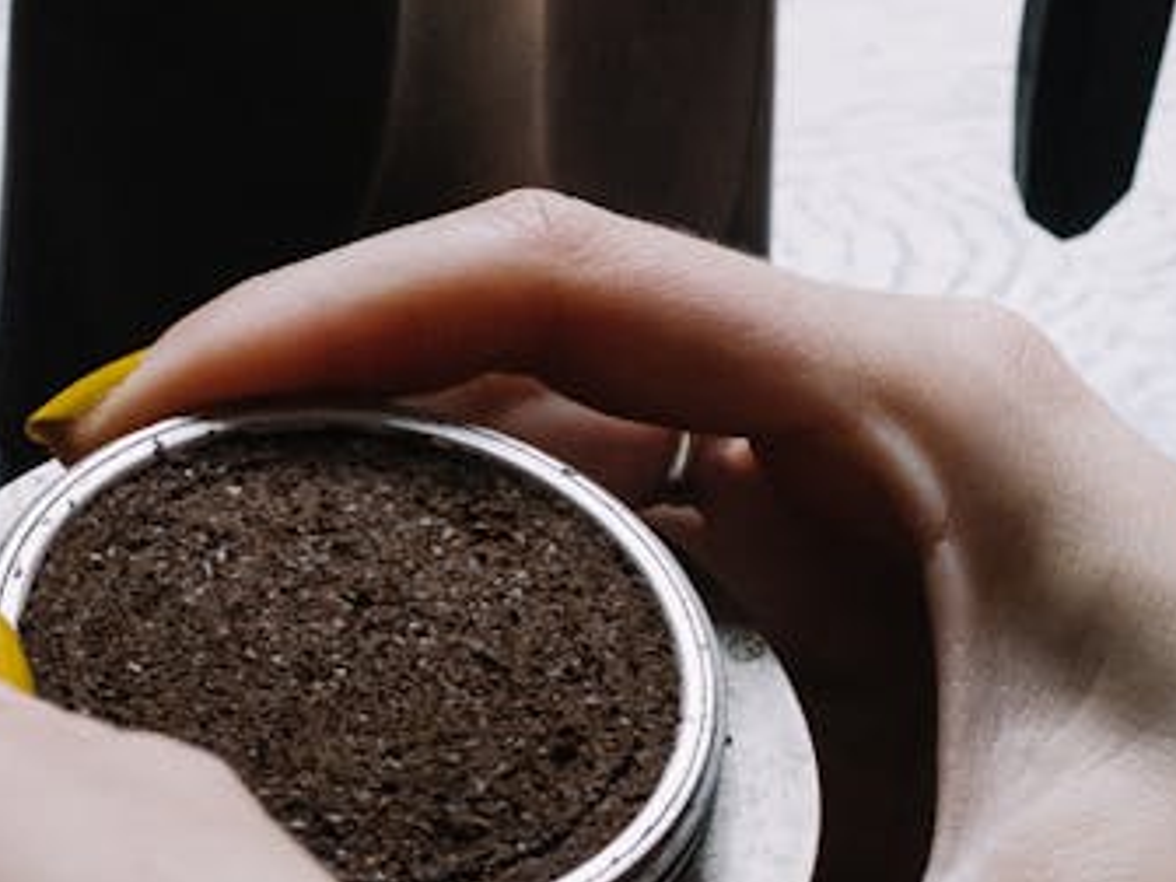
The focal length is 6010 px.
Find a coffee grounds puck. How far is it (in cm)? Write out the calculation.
Position in the image: (369, 652)
Endpoints: (54, 533), (663, 761)
Span in pixels = sqrt((663 - 54)^2 + (761 - 533)^2) = 650 px
Actual span: about 6.5 cm
Depth = focal length * actual span / span in pixels = 6010 * 6.5 / 650 = 60.1 cm
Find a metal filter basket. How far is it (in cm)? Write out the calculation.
Position in the image: (649, 565)
Endpoints: (124, 439), (687, 855)
Span in pixels = sqrt((687 - 124)^2 + (855 - 439)^2) = 700 px
Actual span: about 6.8 cm
Depth = focal length * actual span / span in pixels = 6010 * 6.8 / 700 = 58.4 cm
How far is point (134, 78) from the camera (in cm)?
68.9
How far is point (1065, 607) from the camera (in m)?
0.632
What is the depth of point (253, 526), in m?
0.616
